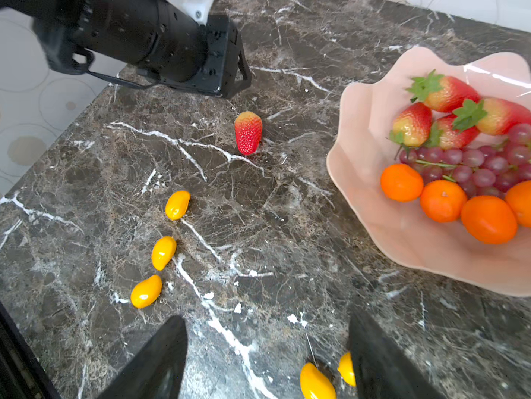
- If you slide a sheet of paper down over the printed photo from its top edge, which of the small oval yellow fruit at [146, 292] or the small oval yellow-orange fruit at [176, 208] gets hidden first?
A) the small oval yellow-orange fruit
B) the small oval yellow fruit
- A)
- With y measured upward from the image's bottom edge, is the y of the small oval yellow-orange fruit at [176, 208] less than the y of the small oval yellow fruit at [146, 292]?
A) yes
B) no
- B)
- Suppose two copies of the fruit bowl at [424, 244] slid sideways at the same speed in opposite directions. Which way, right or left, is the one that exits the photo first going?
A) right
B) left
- A)
